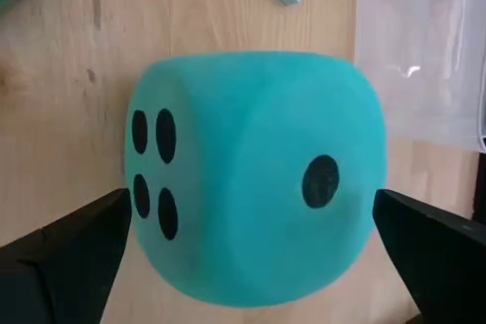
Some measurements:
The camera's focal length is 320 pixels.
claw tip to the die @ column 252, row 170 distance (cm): 2.7
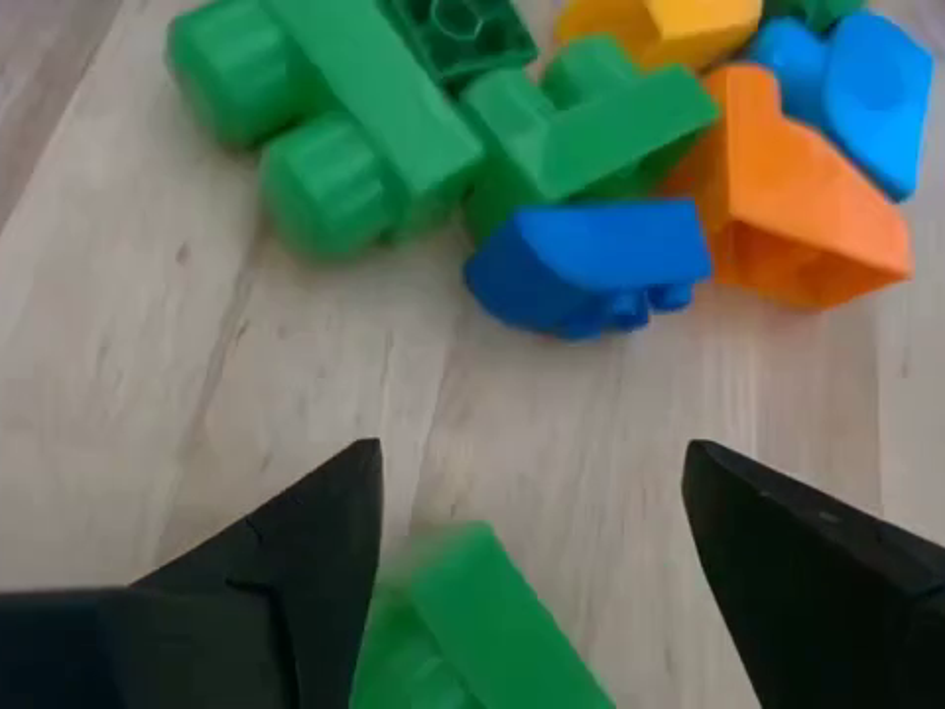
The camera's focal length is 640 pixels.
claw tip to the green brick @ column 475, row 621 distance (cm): 3.1
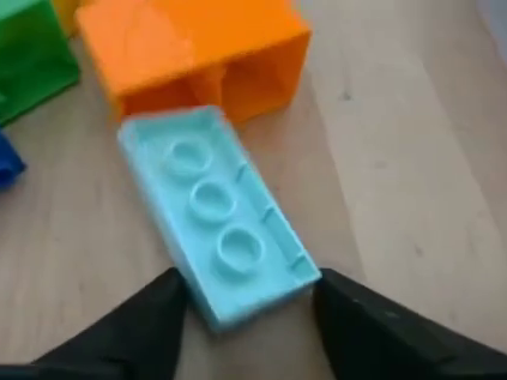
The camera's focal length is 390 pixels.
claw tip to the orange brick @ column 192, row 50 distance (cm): 6.3
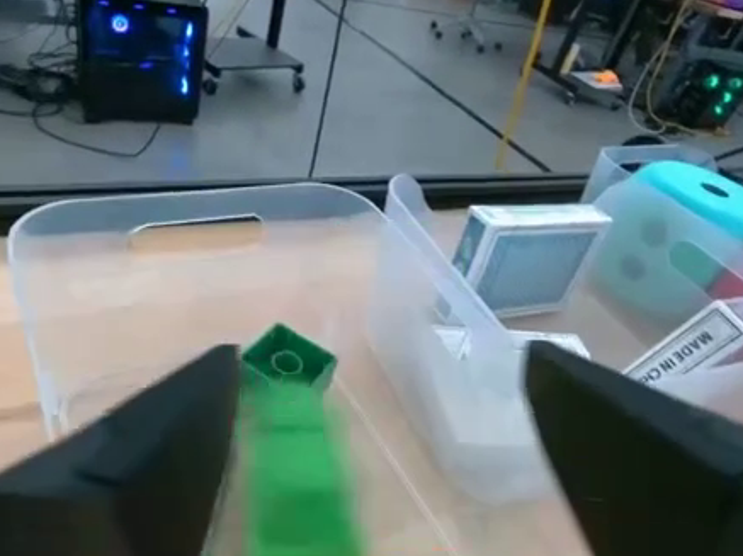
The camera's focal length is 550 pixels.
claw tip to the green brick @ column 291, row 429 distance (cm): 8.8
